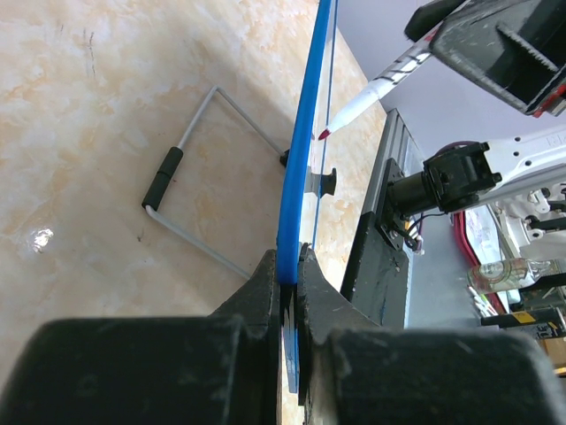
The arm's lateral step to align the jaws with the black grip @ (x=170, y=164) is 9 cm left.
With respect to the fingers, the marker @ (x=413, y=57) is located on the right.
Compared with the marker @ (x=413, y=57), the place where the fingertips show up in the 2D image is lower.
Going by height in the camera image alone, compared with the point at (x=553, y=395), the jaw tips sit higher.
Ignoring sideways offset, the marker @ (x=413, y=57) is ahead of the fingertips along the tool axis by 8 cm.
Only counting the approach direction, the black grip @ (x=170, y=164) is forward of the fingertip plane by 11 cm.
